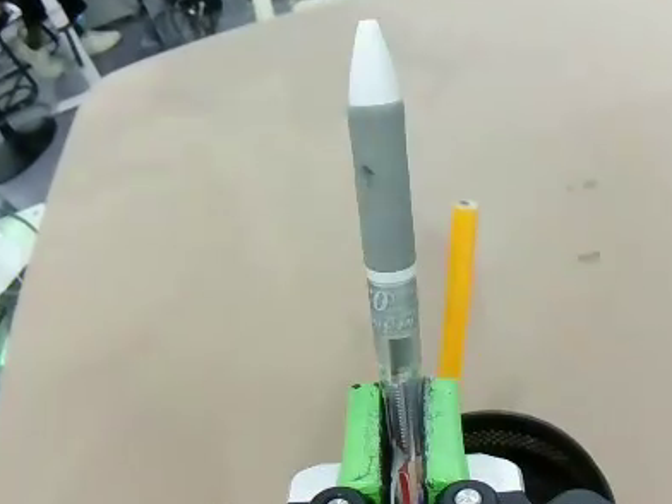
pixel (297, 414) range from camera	32 cm
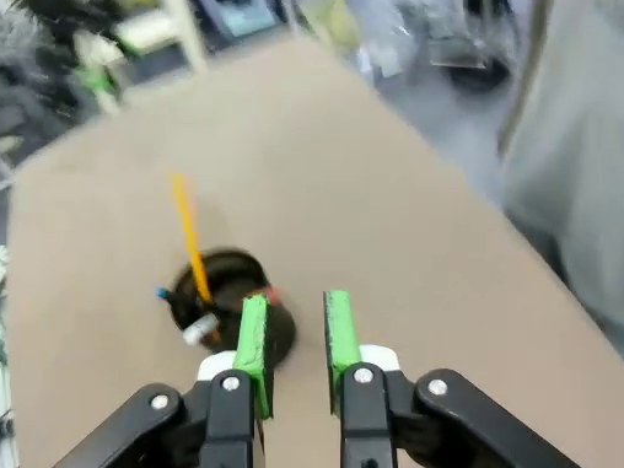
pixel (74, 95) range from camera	207 cm
